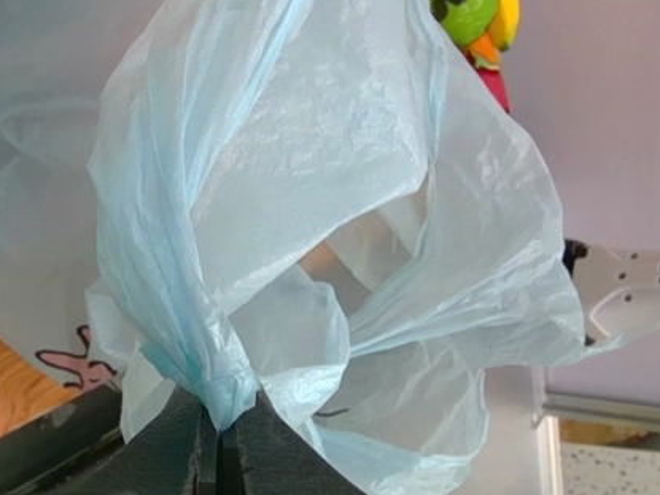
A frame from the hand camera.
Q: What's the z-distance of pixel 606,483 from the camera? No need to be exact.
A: About 235 cm
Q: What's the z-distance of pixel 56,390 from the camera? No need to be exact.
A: About 34 cm
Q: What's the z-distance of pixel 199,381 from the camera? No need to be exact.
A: About 11 cm
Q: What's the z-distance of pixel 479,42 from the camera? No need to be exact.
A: About 61 cm
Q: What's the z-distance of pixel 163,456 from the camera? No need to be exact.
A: About 9 cm
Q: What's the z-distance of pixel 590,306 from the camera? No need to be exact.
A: About 54 cm
